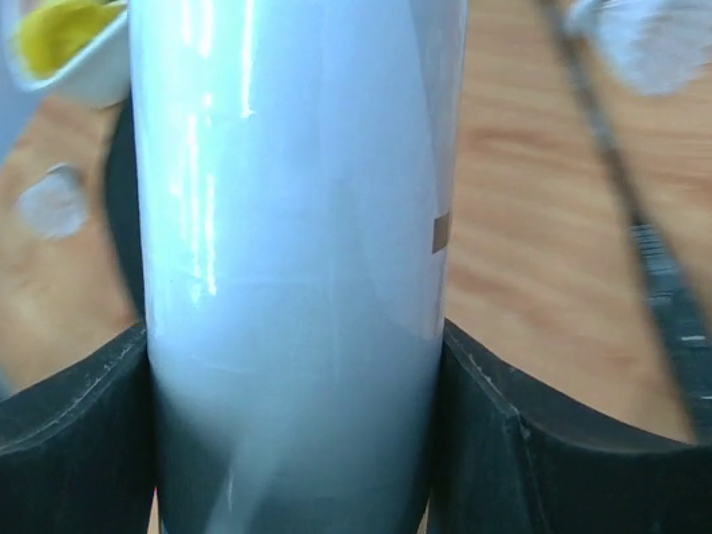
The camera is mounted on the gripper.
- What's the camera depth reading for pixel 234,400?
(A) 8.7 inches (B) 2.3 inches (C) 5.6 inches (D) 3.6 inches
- D
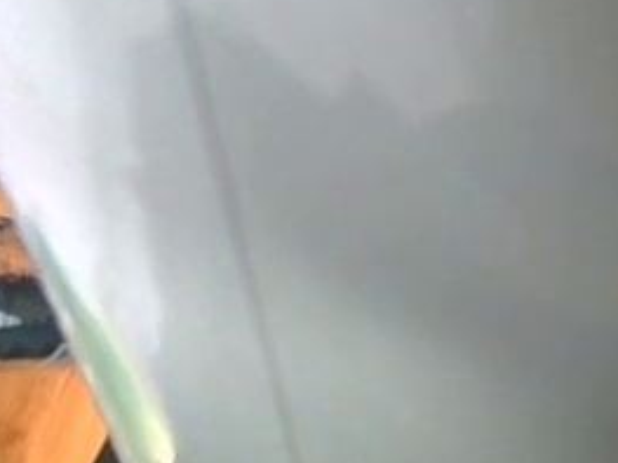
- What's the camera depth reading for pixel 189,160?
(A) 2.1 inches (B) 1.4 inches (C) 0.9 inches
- A
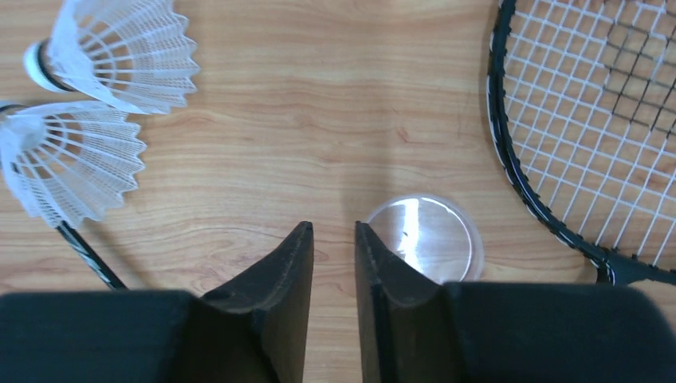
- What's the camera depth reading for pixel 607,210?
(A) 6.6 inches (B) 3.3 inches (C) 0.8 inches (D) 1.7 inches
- A
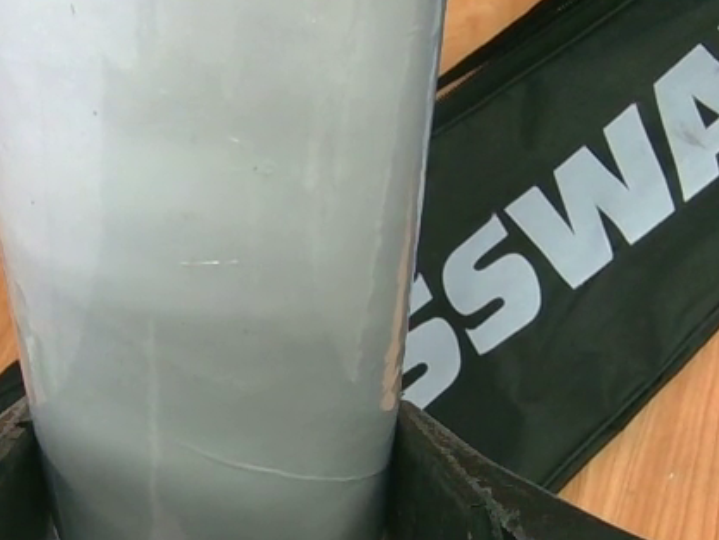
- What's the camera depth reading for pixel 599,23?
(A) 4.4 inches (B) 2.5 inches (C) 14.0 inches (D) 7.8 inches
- C
